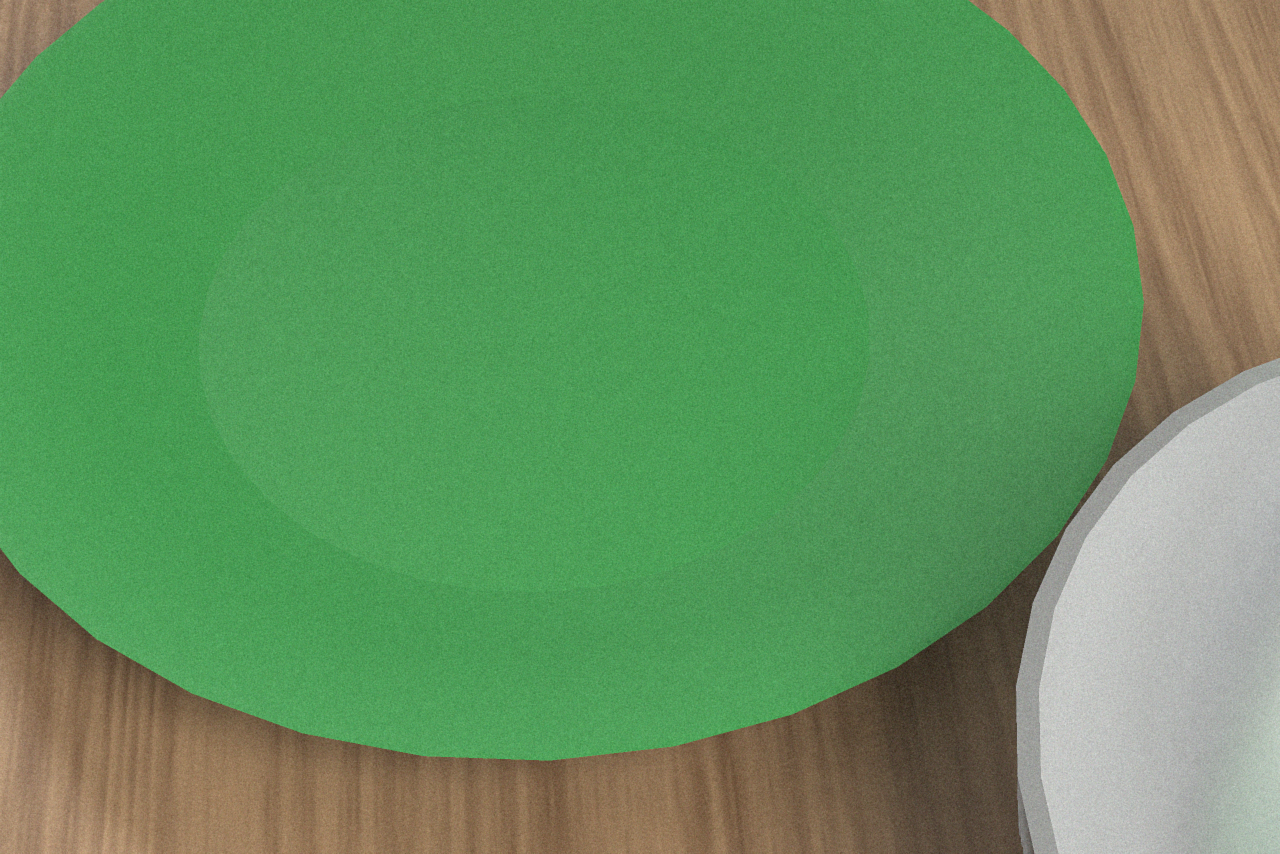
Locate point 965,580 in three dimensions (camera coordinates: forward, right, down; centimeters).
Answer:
(37.9, 5.1, 2.4)

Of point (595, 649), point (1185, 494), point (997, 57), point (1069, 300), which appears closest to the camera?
point (1185, 494)

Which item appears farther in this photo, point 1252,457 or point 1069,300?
point 1069,300

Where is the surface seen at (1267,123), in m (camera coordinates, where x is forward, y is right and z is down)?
(0.481, 0.124, -0.060)

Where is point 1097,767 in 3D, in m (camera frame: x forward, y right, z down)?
(0.351, 0.066, 0.049)

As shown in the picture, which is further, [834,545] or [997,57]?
[997,57]

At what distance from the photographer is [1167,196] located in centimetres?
46.7

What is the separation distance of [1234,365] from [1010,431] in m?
0.057

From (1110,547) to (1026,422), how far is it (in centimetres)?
6.2

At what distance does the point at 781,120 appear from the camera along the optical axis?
470mm

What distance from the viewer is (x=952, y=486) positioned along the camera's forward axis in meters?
0.402

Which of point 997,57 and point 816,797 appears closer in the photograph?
point 816,797

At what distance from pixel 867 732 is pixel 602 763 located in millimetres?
43

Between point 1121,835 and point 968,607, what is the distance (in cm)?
4.3

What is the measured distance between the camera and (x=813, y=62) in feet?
1.550

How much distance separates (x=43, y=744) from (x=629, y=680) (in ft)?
0.309

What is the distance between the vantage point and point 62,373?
1.368ft

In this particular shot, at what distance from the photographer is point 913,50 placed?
46.6cm

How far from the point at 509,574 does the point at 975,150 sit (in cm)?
12.4

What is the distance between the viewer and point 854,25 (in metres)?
0.472

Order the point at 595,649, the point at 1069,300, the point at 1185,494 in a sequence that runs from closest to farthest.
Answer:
the point at 1185,494
the point at 595,649
the point at 1069,300

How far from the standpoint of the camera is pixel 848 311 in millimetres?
441

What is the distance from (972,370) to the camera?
1.386 feet
